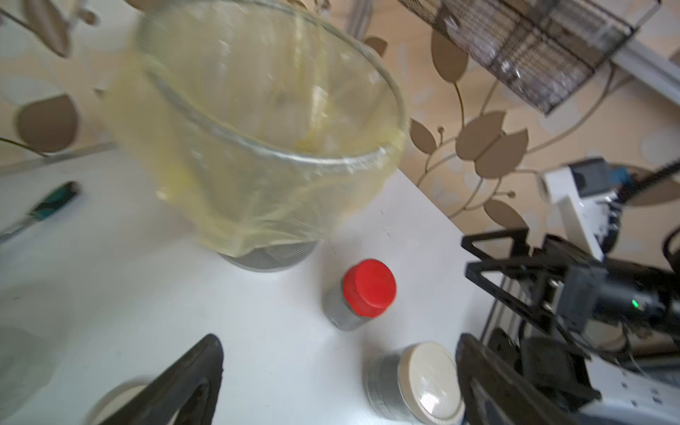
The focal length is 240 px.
[request] 3 centimetres of clearance, enough for the red-lidded jar?
[reply] Nope
[request] Let me know the depth of the red-lidded jar. Roughly is fine.
[reply] 30 centimetres
[request] Can you measure the red-lidded jar at x=360, y=298 to the beige lid at x=428, y=377? Roughly is fine.
[reply] 11 centimetres
